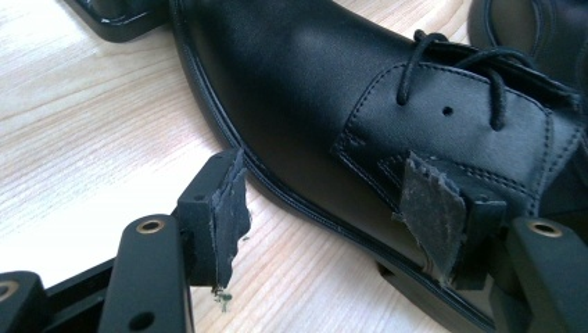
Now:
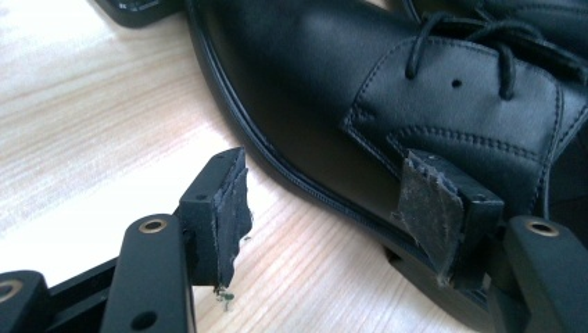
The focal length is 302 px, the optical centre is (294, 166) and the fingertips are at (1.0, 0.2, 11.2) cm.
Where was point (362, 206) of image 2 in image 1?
[354, 225]
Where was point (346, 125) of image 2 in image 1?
[336, 150]
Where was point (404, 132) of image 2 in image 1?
[395, 159]
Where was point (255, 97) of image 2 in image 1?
[245, 118]
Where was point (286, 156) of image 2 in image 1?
[278, 176]
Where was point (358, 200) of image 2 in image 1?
[350, 220]
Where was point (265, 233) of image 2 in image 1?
[258, 252]
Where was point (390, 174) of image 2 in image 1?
[381, 199]
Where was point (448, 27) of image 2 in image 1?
[440, 49]
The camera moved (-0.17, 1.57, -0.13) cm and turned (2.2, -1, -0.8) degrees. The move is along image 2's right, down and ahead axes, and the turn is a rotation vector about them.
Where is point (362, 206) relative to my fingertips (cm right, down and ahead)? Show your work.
Same point in image 1: (354, 225)
Lens distortion: small
Without the rotation = (354, 225) rotated by (-2.2, 1, 0.8) degrees = (359, 238)
Shift in y = 238 - 206 = 32 px
Pixels from centre = 238 - 166 = 72 px
Depth = (focal length * move down - pixels from centre * move ahead) / shift = (302 * 1.57 - 72 * (-0.13)) / 32 = (474.14 - (-9.36)) / 32 = 483.5 / 32 = 15.1 cm
Right of the camera = (x - centre x) * depth / focal length = (362 - 294) * 15.1 / 302 = 3.4 cm
Down from the camera = (y - centre y) * depth / focal length = (206 - 166) * 15.1 / 302 = 2.0 cm
From the fingertips = (right, down, depth) - fingertips = (3.4, 2.0, 15.1) - (1.0, 0.2, 11.2) = (2.4, 1.8, 3.9) cm
Would the fingertips close on that exact spot? no
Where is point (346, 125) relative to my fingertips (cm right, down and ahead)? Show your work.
Same point in image 1: (336, 150)
Lens distortion: small
Without the rotation = (336, 150) rotated by (-2.2, 1, 0.8) degrees = (341, 162)
Shift in y = 162 - 125 = 37 px
Pixels from centre = 162 - 166 = -4 px
Depth = (focal length * move down - pixels from centre * move ahead) / shift = (302 * 1.57 - (-4) * (-0.13)) / 37 = (474.14 - 0.52) / 37 = 473.62 / 37 = 12.8 cm
Right of the camera = (x - centre x) * depth / focal length = (346 - 294) * 12.8 / 302 = 2.2 cm
Down from the camera = (y - centre y) * depth / focal length = (125 - 166) * 12.8 / 302 = -1.7 cm
From the fingertips = (right, down, depth) - fingertips = (2.2, -1.7, 12.8) - (1.0, 0.2, 11.2) = (1.2, -1.9, 1.6) cm
Would the fingertips close on that exact spot? no
